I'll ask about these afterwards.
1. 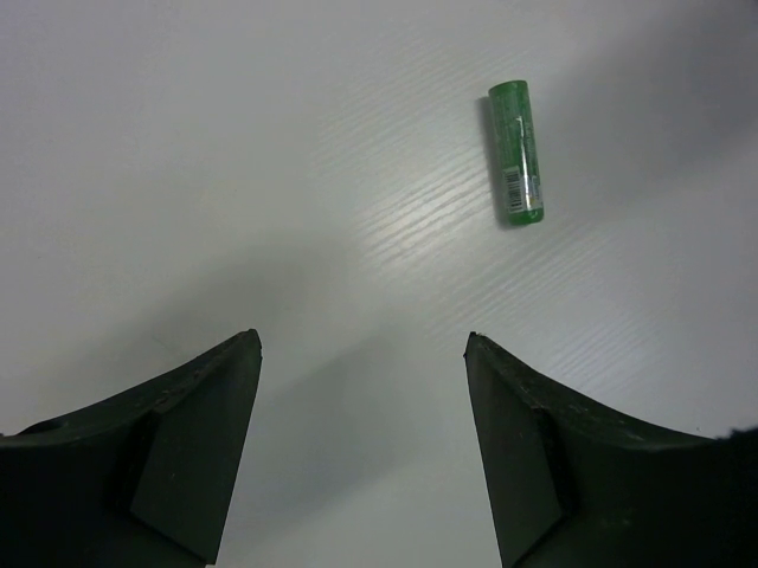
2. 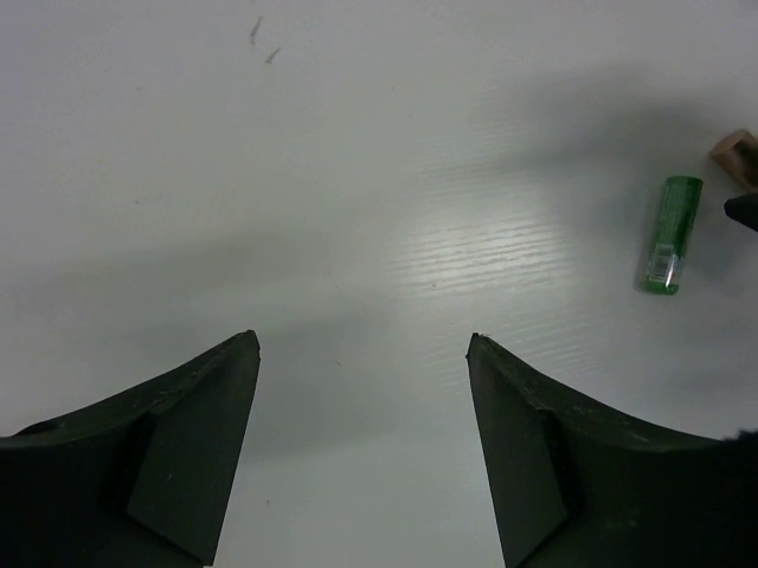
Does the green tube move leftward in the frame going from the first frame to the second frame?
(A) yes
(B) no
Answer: B
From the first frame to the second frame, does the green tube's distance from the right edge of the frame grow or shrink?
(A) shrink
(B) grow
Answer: A
